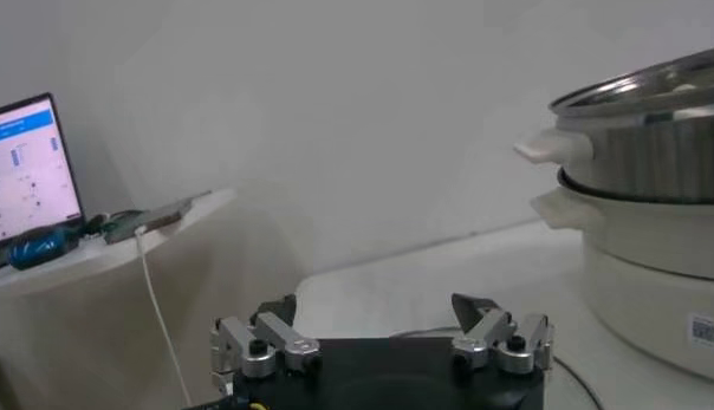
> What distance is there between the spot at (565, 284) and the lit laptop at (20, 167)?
approximately 91.9 centimetres
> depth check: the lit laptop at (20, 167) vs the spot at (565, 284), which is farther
the lit laptop at (20, 167)
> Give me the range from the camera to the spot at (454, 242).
approximately 70.1 centimetres
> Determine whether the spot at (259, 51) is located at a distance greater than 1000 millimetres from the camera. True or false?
false
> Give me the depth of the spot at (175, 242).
approximately 80.2 centimetres
